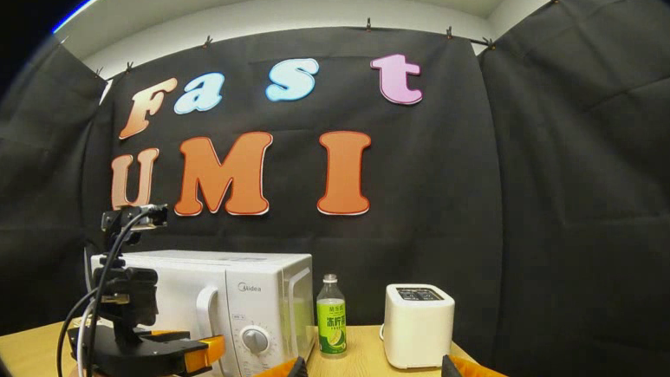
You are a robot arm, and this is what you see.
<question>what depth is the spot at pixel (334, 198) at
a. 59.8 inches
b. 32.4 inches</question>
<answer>b</answer>
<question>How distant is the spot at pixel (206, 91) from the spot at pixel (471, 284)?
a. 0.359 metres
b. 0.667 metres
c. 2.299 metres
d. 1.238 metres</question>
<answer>d</answer>
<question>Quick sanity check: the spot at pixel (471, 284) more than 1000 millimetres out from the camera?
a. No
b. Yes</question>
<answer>a</answer>
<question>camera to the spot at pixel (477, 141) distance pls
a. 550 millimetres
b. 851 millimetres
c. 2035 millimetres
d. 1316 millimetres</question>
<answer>b</answer>
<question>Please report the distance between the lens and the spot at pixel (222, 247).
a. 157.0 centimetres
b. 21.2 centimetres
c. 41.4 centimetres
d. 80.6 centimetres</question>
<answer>d</answer>
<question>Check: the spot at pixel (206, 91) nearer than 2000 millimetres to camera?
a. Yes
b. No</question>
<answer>a</answer>
